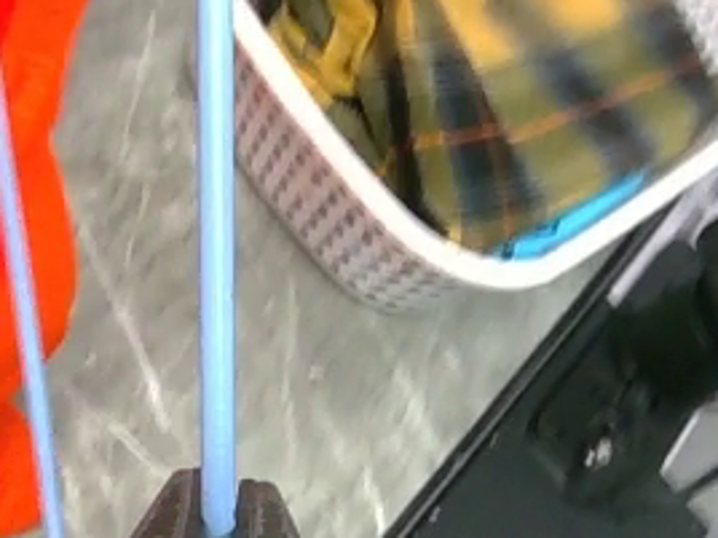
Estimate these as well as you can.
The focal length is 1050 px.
Tell me: pixel (421, 196) or pixel (534, 298), which is nearer the camera?

Pixel (421, 196).

How far away from the viewer does pixel (668, 95) sit (centimetres)?

Roughly 60.9 cm.

does pixel (555, 416) exceed 30 cm in distance from the camera

Yes.

Of the two, pixel (245, 456) and pixel (711, 210), which is closest to the camera?

Pixel (245, 456).

Pixel (413, 301): less than 34 cm from camera?

No.

need distance pixel (413, 301) to pixel (534, 298)
Give it in centimetres.

Roughly 10.9 cm.

